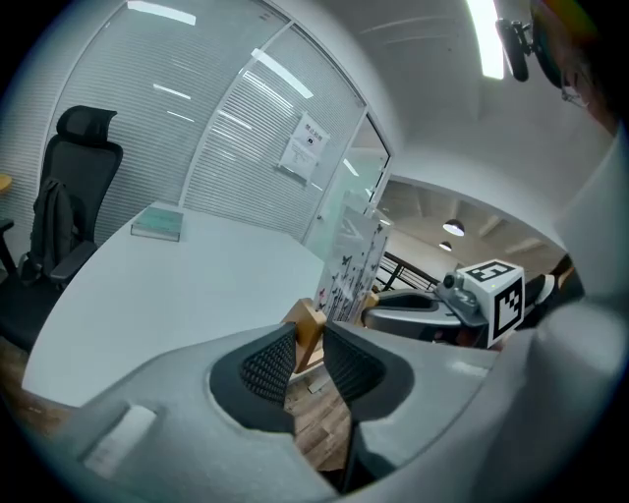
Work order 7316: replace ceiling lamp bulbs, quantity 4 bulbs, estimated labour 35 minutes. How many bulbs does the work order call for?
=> The work order calls for 4 bulbs.
Could you work out the distance between the spot at pixel <366, 127> and the printed card located at <349, 265>?
=> 2.00 m.
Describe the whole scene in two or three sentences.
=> This is a fisheye view of an office, with a white table that has a green book-like item on it and a black office chair with a dark bag or garment on it. Behind the table are glass partitions with blinds and a posted paper notice. In the foreground a gripper pinches a wooden piece, and to the right is another device with a white cube bearing black-and-white markers.
What's the distance to the spot at pixel <326, 237> from the camera position?
=> 1.82 m.
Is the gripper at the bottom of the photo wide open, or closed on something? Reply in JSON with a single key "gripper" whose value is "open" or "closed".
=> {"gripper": "closed"}
Can you tell if the printed card located at <349, 265> is more than 0.15 m away from the camera? Answer yes or no.
=> No.
The spot at pixel <279, 173> nearer to the lens than the spot at pixel <440, 167>? Answer yes or no.
=> Yes.
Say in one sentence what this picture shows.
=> A gripper with black textured fingers holds a wooden piece beside a white table in an office with glass partitions.
